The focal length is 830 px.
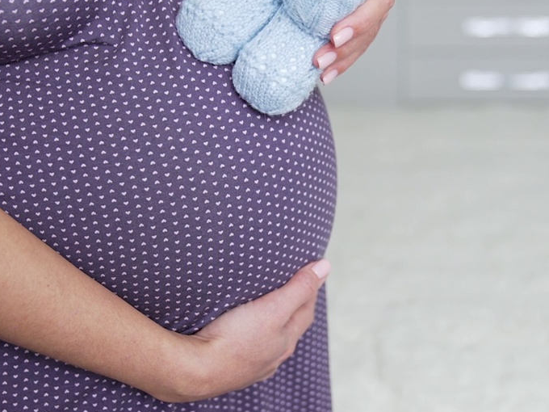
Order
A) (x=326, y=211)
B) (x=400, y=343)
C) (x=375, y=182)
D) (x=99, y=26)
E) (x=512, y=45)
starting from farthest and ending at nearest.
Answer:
(x=512, y=45)
(x=375, y=182)
(x=400, y=343)
(x=326, y=211)
(x=99, y=26)

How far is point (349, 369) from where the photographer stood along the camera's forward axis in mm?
1022

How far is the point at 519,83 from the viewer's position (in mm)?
3146

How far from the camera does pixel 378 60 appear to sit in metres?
3.00

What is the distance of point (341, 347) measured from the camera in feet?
3.51

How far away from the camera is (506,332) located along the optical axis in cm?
107

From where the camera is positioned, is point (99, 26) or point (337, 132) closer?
point (99, 26)

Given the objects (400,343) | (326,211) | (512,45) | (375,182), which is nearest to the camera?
(326,211)

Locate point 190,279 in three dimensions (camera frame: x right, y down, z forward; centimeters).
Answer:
(-6, 6, 63)

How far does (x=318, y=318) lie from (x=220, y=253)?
22 cm

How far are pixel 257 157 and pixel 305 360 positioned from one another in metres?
0.25

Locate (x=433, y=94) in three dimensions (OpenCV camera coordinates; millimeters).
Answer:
(621, -434, 3226)

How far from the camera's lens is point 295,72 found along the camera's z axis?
23.8 inches

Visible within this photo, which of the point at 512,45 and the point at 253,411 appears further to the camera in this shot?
the point at 512,45

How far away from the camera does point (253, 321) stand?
0.66m

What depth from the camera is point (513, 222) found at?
1369mm

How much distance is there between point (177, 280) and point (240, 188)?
84 millimetres

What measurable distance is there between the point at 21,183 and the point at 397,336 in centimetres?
62

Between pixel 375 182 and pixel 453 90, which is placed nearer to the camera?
pixel 375 182

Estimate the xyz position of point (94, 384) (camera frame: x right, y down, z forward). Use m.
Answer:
(-0.14, 0.14, 0.64)

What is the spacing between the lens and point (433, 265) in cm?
125

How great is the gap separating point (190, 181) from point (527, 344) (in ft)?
1.98

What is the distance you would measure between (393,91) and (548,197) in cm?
165
